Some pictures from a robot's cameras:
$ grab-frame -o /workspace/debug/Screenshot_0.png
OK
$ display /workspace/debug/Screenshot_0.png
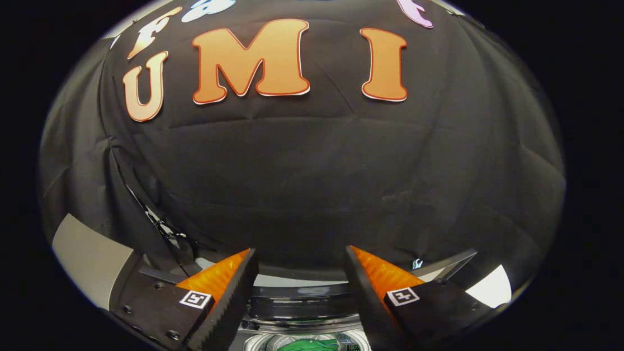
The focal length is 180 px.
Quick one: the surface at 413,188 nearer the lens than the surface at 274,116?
No
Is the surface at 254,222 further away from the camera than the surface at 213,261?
No
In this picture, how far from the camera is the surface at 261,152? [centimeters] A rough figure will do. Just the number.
57
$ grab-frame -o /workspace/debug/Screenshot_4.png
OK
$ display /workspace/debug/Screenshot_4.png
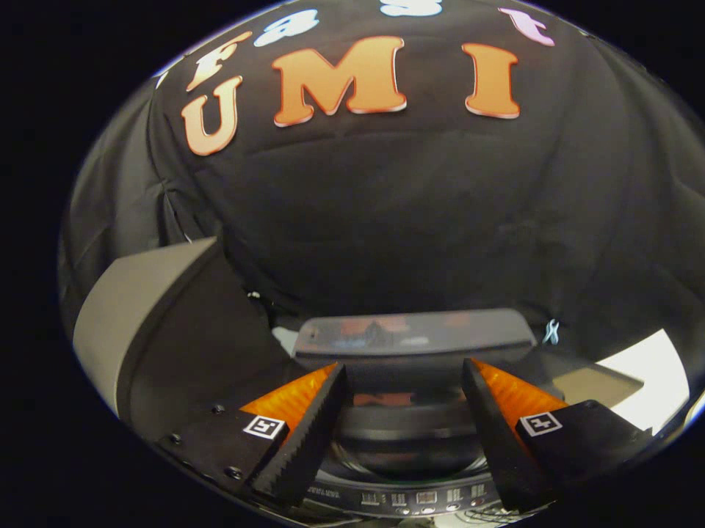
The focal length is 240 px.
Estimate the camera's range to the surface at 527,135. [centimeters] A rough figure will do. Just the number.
45
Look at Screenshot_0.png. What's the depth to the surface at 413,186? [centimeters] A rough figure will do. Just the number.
68
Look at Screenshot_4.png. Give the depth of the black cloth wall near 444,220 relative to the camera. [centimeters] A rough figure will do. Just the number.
70
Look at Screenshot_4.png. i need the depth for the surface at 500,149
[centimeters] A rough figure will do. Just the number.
51
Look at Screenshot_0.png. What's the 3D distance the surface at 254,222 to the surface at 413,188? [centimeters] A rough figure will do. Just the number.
71
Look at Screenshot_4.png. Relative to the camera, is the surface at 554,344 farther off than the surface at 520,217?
Yes
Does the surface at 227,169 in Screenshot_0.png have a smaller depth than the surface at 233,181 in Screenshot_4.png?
Yes
